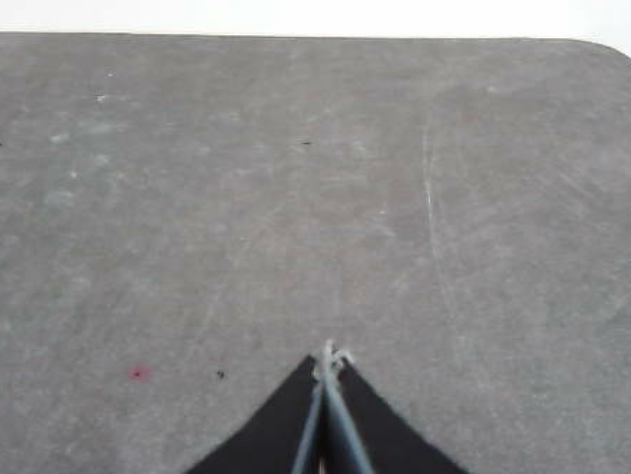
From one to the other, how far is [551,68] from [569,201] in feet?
1.03

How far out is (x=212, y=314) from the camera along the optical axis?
0.33 meters

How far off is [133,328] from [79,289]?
46 millimetres

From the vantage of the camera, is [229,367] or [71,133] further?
[71,133]

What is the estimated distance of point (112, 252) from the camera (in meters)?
0.37

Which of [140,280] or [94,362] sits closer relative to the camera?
[94,362]

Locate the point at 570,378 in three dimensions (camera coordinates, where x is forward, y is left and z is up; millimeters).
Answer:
(297, -120, -67)

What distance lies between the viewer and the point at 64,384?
285 mm

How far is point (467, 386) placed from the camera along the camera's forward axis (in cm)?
29.1

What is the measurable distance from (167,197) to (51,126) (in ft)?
0.50

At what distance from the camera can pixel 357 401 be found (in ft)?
0.35

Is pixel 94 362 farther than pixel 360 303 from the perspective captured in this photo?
No

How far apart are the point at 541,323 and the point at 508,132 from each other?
251mm

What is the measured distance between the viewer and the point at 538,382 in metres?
0.29

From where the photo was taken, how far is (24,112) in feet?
1.75

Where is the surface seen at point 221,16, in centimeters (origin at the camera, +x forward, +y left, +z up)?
(70.7, 10.3, 24.2)

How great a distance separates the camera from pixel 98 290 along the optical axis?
0.34 metres

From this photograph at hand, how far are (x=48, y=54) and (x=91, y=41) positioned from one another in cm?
5.9

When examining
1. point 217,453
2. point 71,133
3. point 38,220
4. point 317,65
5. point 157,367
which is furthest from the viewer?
point 317,65

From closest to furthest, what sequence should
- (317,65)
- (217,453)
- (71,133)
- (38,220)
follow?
(217,453), (38,220), (71,133), (317,65)

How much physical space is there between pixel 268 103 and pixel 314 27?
19.0 centimetres

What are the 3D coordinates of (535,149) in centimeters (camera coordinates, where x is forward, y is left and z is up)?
(51.0, -17.7, 7.1)

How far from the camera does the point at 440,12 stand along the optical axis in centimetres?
70.9
